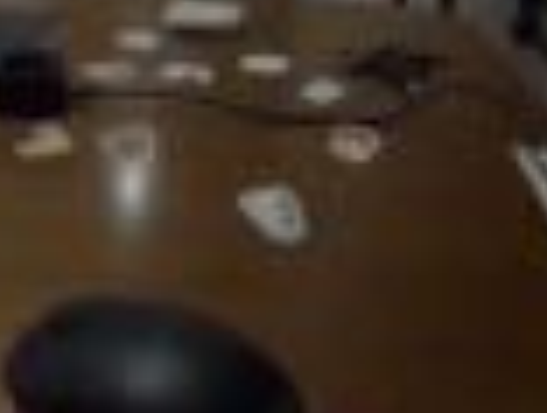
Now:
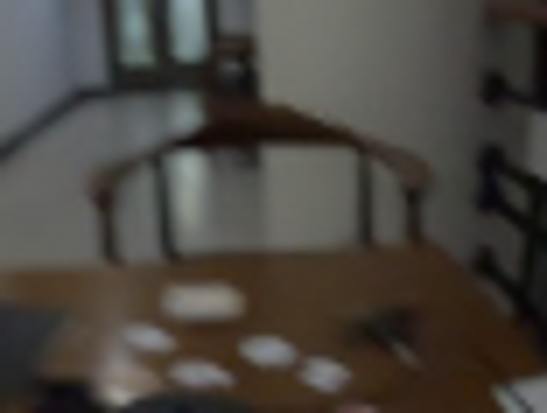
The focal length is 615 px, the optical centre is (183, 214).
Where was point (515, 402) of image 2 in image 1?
[535, 164]
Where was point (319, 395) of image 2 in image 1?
[313, 108]
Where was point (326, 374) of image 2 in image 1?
[325, 93]
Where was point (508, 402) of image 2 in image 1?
[527, 162]
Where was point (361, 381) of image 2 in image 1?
[363, 105]
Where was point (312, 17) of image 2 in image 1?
out of view
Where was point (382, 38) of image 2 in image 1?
out of view
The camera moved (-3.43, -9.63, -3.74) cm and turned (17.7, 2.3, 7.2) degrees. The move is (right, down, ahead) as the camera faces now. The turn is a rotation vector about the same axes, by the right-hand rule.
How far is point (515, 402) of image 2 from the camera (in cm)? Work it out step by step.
Same point in image 1: (535, 164)
Lens distortion: too large to triangulate
Estimated depth ≈ 41.7 cm
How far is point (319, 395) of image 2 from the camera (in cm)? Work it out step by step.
Same point in image 1: (313, 108)
Lens distortion: too large to triangulate
Estimated depth ≈ 46.5 cm
